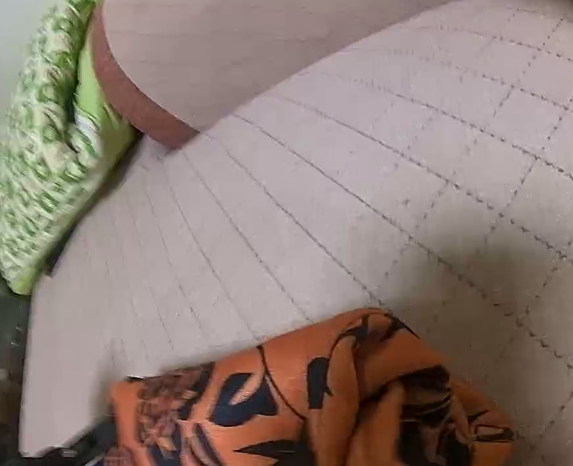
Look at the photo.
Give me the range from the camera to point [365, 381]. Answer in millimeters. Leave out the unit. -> 98
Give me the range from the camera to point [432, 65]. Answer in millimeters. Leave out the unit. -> 239
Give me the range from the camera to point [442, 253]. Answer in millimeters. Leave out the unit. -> 175
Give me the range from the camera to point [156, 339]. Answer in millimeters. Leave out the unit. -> 324
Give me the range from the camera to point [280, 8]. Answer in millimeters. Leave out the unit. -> 342
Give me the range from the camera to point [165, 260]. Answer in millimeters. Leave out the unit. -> 366
